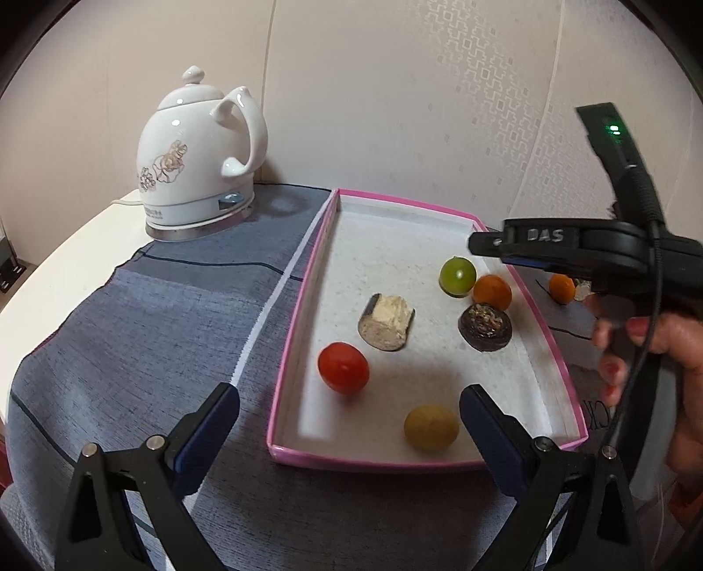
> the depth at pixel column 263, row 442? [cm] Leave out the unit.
12
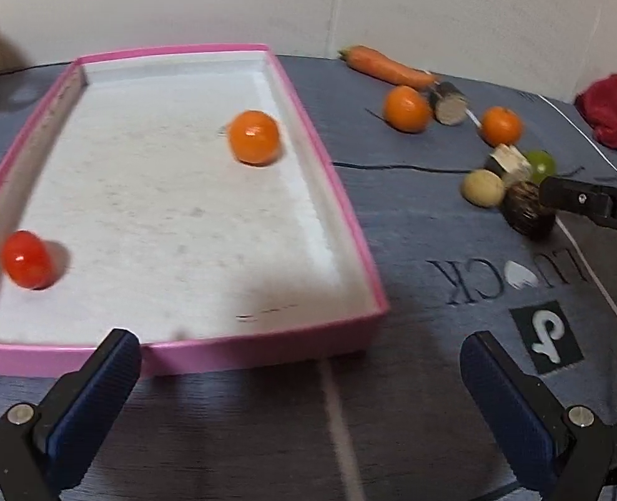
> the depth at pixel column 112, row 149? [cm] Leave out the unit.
24
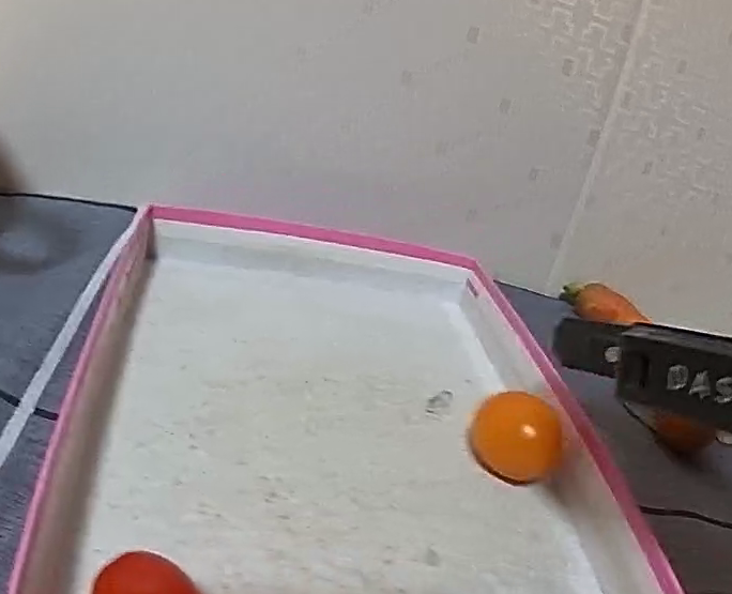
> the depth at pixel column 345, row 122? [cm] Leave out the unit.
40
